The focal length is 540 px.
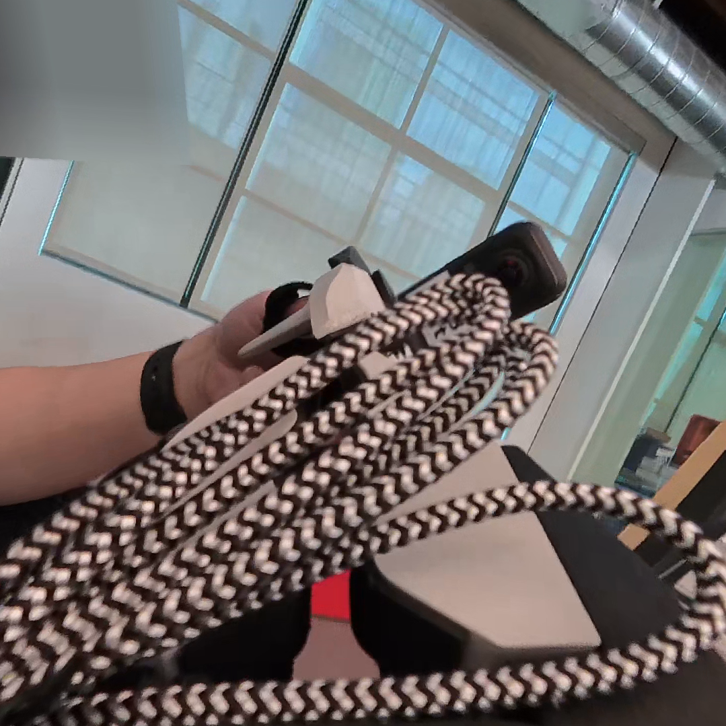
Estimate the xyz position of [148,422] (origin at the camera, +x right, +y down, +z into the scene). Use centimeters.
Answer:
(-12.5, 3.6, 30.6)

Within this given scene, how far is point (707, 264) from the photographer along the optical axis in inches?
139.89

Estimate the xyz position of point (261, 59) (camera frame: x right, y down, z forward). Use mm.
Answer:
(-530, -1527, 2818)

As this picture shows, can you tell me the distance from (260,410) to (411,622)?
0.035 meters

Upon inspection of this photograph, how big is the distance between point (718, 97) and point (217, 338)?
341.3 centimetres

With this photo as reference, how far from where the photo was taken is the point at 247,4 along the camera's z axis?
2.747 meters

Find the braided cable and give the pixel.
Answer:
(250,499)

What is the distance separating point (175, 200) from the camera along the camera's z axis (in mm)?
2780

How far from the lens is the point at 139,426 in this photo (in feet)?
1.041

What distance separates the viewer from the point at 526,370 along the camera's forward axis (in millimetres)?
71

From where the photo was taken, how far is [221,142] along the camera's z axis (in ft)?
9.240

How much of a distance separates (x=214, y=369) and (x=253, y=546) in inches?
9.52

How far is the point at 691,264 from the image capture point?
3.583 m

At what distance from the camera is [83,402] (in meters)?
0.327

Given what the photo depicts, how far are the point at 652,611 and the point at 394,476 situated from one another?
0.037m
